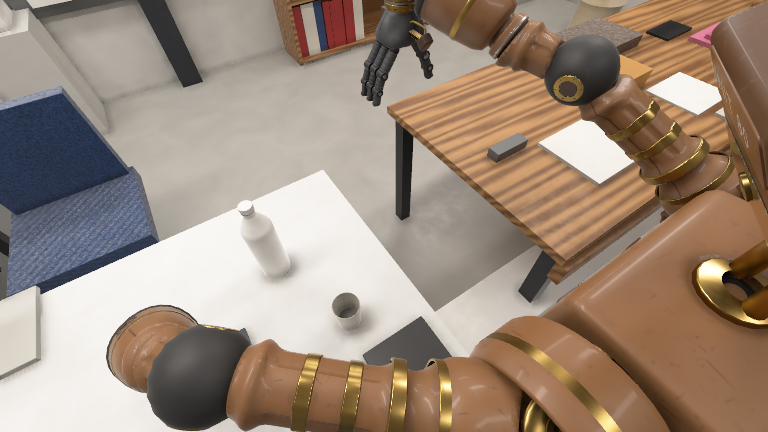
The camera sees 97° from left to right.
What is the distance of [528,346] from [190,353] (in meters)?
0.33

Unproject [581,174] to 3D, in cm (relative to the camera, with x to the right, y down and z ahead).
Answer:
(68.1, -14.3, 118.8)

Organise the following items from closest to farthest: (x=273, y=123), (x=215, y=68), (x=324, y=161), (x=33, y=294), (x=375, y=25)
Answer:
(x=33, y=294)
(x=324, y=161)
(x=273, y=123)
(x=215, y=68)
(x=375, y=25)

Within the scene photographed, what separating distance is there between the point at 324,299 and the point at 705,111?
1670mm

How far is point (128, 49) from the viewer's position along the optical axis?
2747 mm

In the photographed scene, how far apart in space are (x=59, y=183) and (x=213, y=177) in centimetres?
88.5

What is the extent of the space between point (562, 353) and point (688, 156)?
375mm

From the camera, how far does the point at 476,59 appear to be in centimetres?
318.1

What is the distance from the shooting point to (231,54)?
3186 millimetres

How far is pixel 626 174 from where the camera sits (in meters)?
1.19

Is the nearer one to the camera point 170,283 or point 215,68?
point 170,283

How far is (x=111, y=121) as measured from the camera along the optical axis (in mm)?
2726

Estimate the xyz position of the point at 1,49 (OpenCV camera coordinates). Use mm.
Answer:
(-2267, -987, 2040)

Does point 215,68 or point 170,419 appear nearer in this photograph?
point 170,419

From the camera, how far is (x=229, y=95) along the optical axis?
2.92 meters

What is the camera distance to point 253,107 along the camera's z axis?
9.168 feet

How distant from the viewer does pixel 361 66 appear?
315.8 centimetres

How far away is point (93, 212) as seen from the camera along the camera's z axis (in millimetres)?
1438

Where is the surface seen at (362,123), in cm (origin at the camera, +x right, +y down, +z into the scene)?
(-16.4, -70.5, 262.2)

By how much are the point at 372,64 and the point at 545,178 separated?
0.79 meters

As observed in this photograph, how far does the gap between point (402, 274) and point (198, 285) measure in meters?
0.59

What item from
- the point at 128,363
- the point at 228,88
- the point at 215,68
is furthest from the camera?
the point at 215,68

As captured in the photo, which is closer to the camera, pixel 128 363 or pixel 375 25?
pixel 128 363
